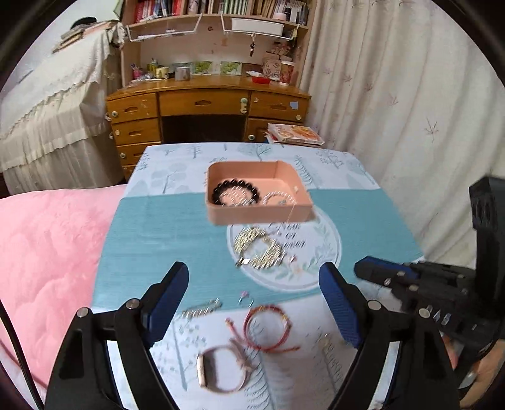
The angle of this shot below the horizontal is 45°.
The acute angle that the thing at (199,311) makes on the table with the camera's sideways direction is 29°.
